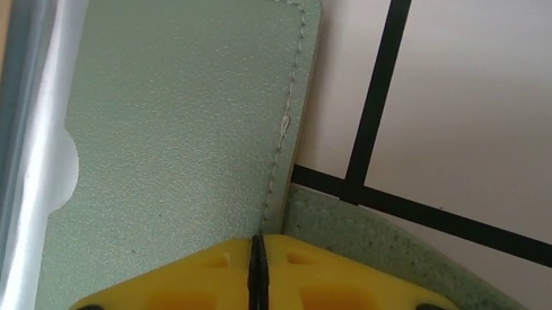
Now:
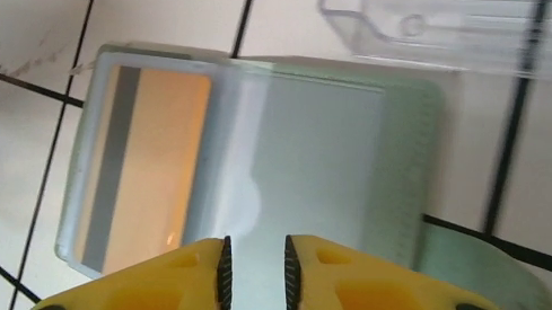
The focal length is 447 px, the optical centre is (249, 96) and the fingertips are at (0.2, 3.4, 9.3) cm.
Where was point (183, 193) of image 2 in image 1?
out of view
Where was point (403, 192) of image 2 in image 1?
[269, 148]
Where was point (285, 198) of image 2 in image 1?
[112, 156]
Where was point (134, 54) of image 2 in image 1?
out of view
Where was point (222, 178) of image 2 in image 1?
[33, 130]
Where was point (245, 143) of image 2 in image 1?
[62, 81]
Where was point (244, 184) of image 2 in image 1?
[61, 137]
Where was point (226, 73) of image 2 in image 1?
out of view
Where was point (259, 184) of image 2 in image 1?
[78, 137]
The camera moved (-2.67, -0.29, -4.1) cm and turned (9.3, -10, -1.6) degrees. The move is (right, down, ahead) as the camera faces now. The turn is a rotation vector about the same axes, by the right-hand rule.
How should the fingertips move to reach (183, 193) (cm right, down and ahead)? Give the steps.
Match in image 1: out of view, so can't triangulate
Depth by eye: about 16.9 cm
Right of the camera = (x - centre x) * depth / focal length = (183 - 249) * 16.9 / 447 = -2.5 cm
Down from the camera = (y - centre y) * depth / focal length = (193 - 96) * 16.9 / 447 = 3.7 cm
From the fingertips = (right, down, depth) - fingertips = (-2.5, 3.7, 16.9) - (0.2, 3.4, 9.3) = (-2.7, 0.3, 7.6) cm
Between the fingers? no
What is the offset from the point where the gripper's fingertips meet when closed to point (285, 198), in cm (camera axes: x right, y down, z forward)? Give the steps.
Match in image 1: (112, 156)
Lens distortion: small
Corrected for the turn = (112, 156) rotated by (-9.3, 10, 1.6) degrees = (188, 226)
Disparity in x = 188 - 285 = -97 px
Pixels from centre = 188 - 249 = -61 px
Depth = (focal length * move right - pixels from centre * move ahead) / disparity = (447 * (-2.67) - (-61) * (-4.1)) / (-97) = (-1193.49 - 250.1) / (-97) = -1443.59 / (-97) = 14.9 cm
Right of the camera = (x - centre x) * depth / focal length = (285 - 249) * 14.9 / 447 = 1.2 cm
Down from the camera = (y - centre y) * depth / focal length = (198 - 96) * 14.9 / 447 = 3.4 cm
From the fingertips = (right, down, depth) - fingertips = (1.2, 3.4, 14.9) - (0.2, 3.4, 9.3) = (1.0, 0.0, 5.6) cm
Between the fingers? no
